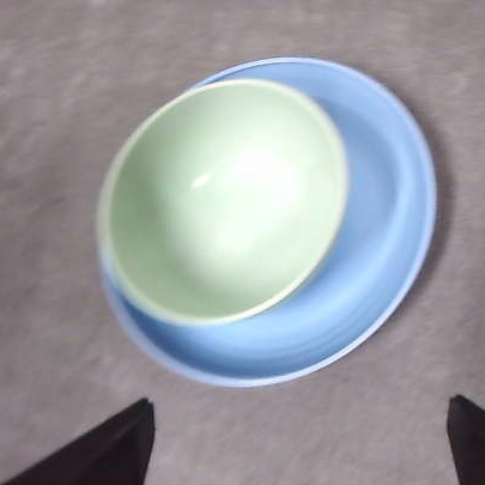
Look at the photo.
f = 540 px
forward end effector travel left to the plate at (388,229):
0.204m
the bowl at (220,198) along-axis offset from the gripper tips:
0.246m
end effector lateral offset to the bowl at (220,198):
left: 0.052m
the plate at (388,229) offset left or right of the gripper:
right: 0.051m
